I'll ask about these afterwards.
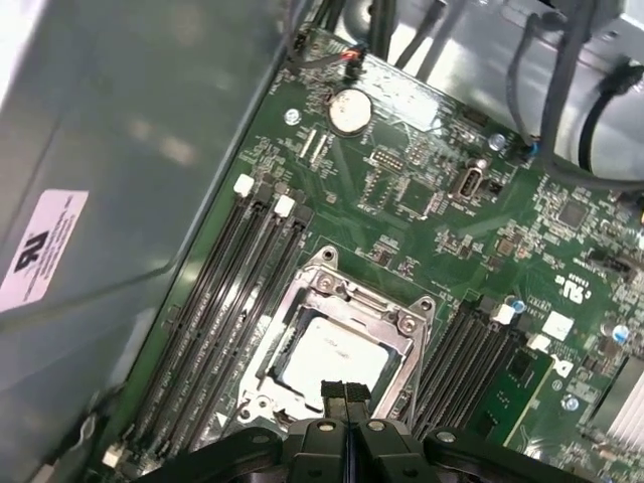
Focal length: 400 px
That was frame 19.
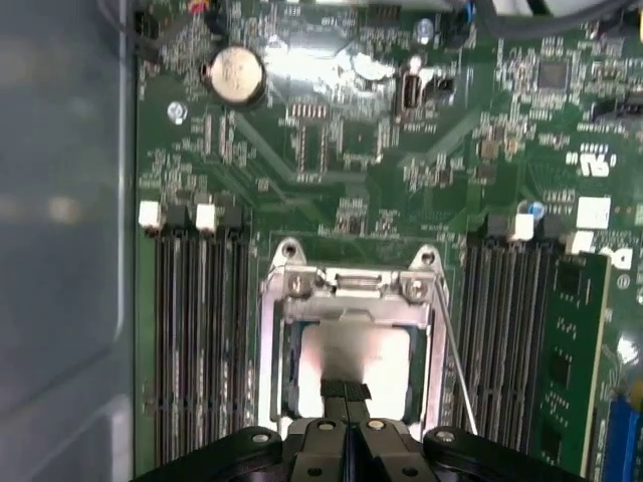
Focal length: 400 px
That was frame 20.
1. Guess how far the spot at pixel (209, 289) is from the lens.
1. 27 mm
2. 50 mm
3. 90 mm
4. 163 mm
4
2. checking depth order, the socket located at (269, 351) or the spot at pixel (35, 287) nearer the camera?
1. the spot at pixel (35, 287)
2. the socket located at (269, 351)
1
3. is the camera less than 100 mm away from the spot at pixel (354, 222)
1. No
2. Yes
1
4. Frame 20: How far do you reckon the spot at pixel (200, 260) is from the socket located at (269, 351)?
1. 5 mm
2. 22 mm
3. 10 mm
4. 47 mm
4
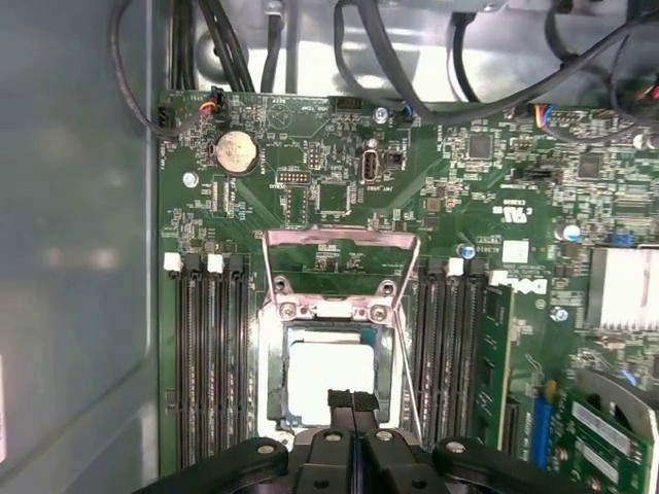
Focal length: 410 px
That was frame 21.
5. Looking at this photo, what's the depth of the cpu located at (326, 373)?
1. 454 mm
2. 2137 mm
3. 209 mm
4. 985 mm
3
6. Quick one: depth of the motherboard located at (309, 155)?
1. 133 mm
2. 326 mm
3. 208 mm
3
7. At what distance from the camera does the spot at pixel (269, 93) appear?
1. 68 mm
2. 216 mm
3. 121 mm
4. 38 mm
2
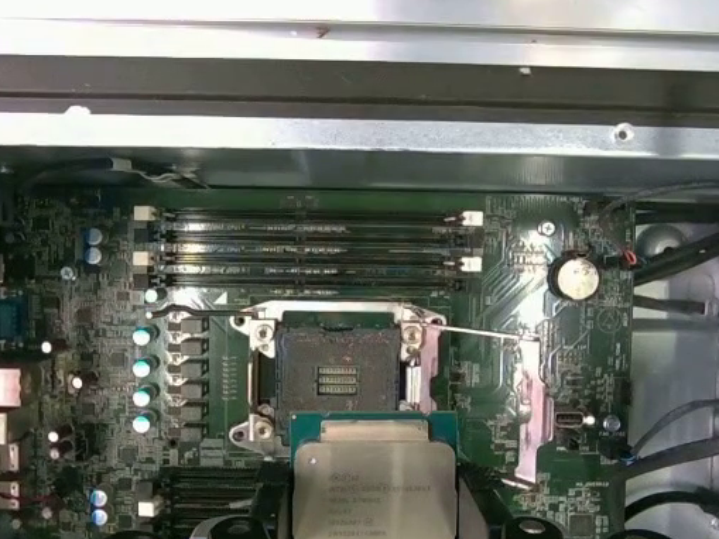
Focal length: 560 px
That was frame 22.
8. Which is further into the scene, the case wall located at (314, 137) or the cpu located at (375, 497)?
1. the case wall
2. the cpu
2
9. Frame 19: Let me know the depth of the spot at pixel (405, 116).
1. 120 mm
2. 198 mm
2
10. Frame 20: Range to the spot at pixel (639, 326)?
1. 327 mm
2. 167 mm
2
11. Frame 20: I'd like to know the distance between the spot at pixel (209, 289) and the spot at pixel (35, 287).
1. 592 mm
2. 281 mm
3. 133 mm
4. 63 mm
4
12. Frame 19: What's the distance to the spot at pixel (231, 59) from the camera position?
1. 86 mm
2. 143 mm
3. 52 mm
2
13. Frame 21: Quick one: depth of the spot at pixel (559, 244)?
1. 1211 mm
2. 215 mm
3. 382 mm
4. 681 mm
2
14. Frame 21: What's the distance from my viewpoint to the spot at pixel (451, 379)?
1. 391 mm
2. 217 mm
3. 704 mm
2
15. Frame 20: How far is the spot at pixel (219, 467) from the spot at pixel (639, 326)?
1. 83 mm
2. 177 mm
2
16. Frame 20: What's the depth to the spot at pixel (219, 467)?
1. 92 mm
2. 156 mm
1
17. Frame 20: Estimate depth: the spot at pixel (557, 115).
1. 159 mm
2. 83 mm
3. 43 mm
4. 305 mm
1
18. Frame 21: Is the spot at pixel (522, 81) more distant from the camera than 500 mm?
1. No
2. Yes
1
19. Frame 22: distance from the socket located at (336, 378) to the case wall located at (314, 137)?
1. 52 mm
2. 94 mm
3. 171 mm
3
